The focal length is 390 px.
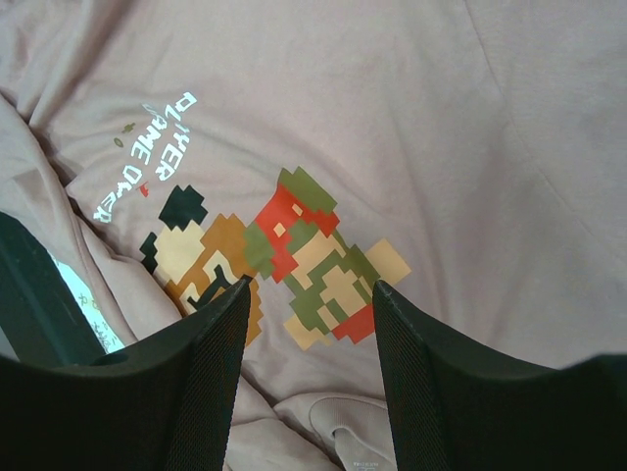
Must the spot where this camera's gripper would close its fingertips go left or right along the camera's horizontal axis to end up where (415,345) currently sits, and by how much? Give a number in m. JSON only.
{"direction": "right", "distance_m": 0.024}

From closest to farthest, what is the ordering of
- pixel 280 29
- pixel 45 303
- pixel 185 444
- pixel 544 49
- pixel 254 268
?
pixel 185 444 < pixel 544 49 < pixel 280 29 < pixel 254 268 < pixel 45 303

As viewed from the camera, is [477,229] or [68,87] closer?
[477,229]

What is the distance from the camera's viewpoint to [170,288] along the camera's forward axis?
282 millimetres

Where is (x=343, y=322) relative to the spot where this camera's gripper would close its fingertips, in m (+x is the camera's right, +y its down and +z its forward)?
(0.019, 0.029, 0.078)

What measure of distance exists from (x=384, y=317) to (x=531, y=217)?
0.10 meters

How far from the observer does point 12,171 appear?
1.040 ft

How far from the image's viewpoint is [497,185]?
0.602 feet

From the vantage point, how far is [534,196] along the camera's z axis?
7.00 inches

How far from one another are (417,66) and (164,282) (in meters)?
0.22

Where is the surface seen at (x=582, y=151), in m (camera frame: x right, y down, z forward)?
(0.118, -0.039, 0.168)

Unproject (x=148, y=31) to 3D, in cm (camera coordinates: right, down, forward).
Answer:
(-11.0, -13.9, 25.4)

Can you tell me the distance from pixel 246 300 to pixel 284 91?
0.446 ft

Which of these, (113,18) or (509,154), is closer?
(509,154)

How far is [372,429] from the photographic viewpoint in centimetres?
22.7

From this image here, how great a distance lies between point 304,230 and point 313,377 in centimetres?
9.4

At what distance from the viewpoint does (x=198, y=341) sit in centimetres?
8.6

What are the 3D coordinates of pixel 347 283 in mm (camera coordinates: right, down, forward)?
(19, 25, 222)

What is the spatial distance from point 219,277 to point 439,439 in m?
0.21

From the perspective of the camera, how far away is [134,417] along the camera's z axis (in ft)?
0.18

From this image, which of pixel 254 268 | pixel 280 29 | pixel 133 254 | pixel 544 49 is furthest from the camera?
pixel 133 254

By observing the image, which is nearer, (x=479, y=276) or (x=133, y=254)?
(x=479, y=276)

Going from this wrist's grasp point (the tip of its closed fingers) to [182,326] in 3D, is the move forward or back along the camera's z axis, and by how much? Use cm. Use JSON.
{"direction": "back", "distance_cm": 5.2}

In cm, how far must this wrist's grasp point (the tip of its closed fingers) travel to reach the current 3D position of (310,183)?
9.0

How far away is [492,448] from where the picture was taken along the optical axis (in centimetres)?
5.5

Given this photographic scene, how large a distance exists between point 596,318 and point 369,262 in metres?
0.11

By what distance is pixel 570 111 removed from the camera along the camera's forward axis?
16.7 centimetres
